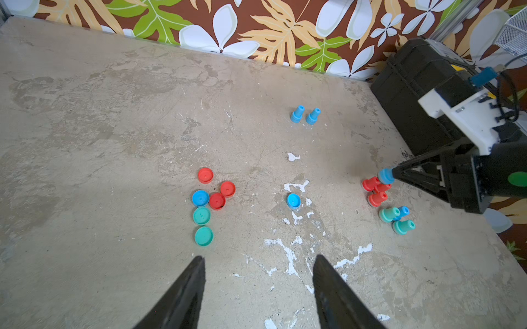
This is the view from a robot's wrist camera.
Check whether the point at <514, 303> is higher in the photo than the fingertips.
no

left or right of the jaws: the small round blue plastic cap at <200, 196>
left

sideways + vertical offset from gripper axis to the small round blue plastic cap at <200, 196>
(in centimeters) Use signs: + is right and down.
(-9.8, 9.5)

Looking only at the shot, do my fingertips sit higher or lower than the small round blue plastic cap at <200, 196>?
lower

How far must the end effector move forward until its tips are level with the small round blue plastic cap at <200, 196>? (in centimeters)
18.0

